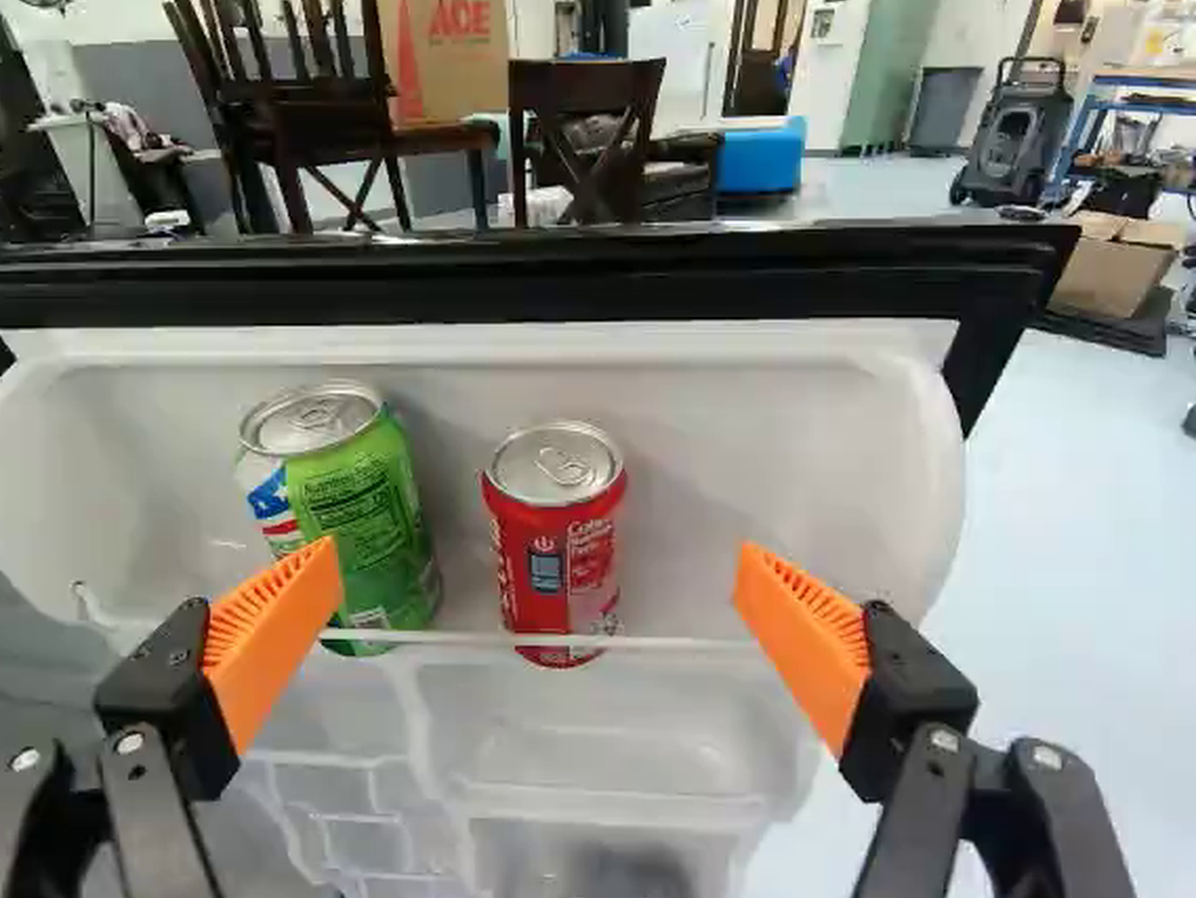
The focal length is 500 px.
Someone directly in front of the camera, looking back at it, wants to face the green can at column 324, row 461. Should they turn right or left? Answer: right
Suppose this picture is shown in an ordinary, unmirrored preview. Does the green can at column 324, row 461 appear on the left or right side of the red can at column 553, row 482? Answer: left
